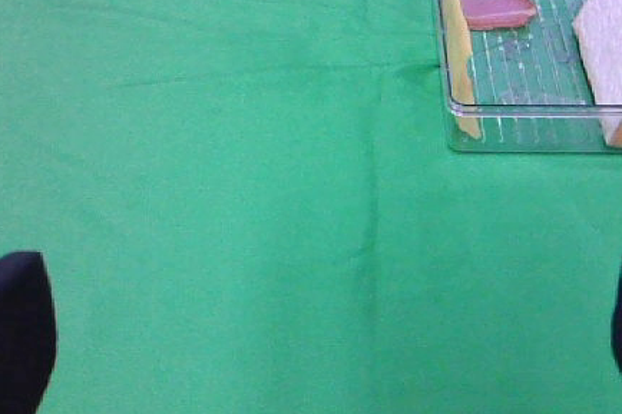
Q1. Quick sanity check: is the bacon at <493, 5> closer than 0.2m to the end effector tips? Reply YES or NO.
A1. NO

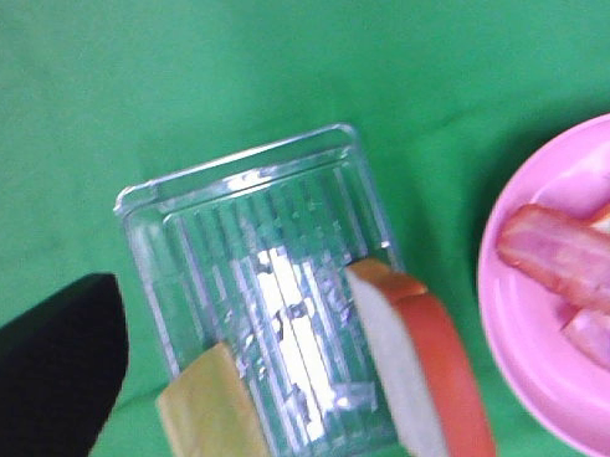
Q2. Quick sanity check: is the plate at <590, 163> closer than 0.64m to the end effector tips? Reply YES or NO.
A2. YES

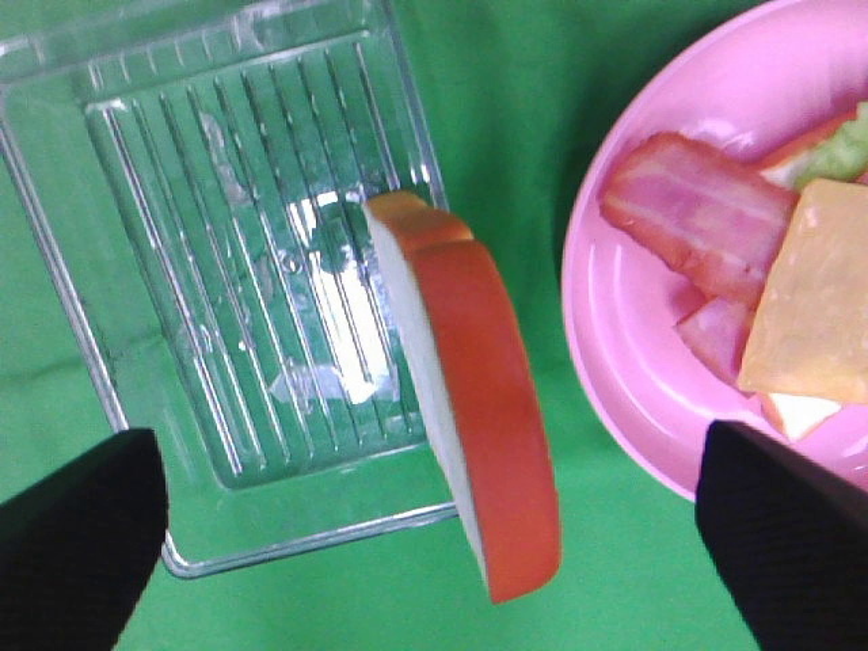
Q3. Quick sanity check: is the cheese at <806, 349> closer than 0.08m to the end effector tips? Reply YES or NO.
A3. NO

